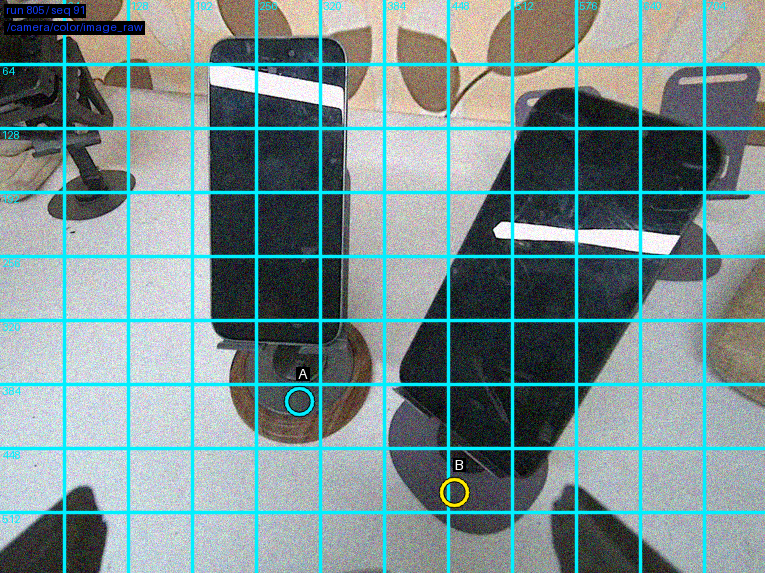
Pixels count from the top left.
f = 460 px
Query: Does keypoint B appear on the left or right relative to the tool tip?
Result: From what I can see, right.
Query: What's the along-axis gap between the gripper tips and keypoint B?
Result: 4.1 in in the pointing direction.
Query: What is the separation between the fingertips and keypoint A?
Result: Around 7.4 in to keypoint A.
